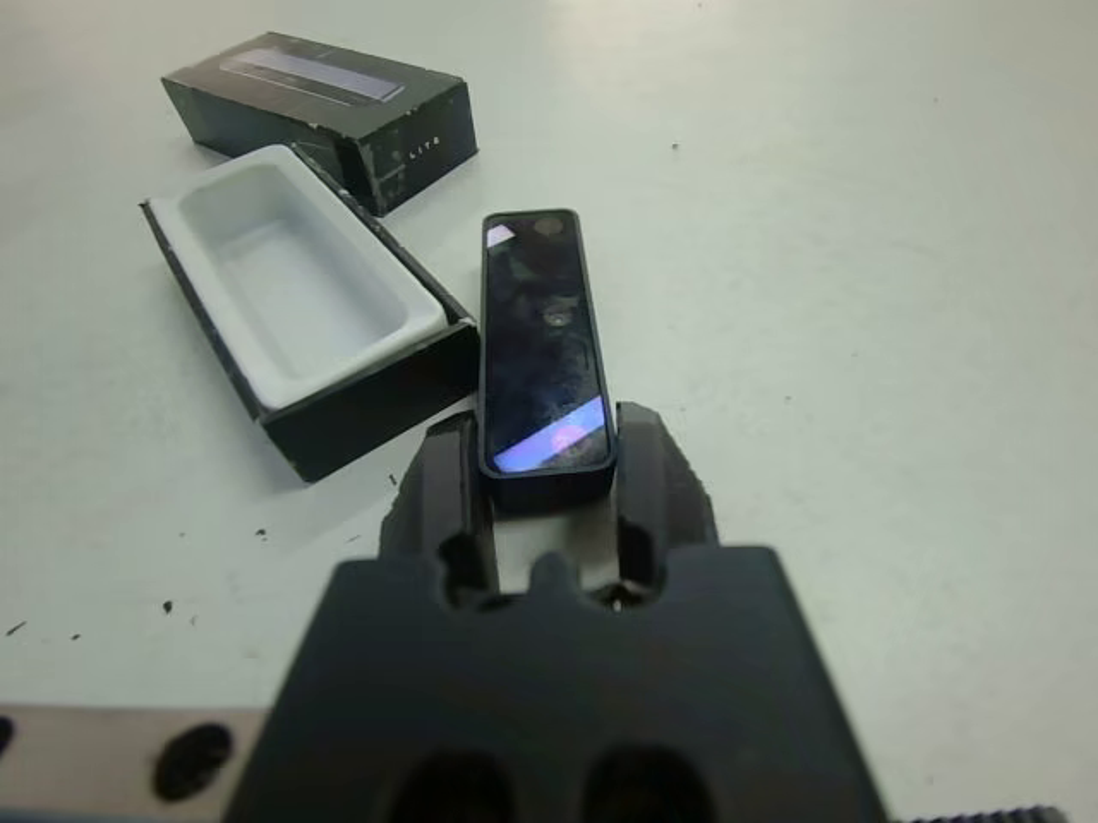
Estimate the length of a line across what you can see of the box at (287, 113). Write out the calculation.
True size ≈ 14.7 cm
Edges: (164, 83), (467, 158)
Apparent size = sqrt((467 - 164)^2 + (158 - 83)^2) = 312 px
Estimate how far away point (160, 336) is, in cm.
16.9
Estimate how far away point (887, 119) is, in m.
0.226
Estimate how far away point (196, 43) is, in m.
0.313
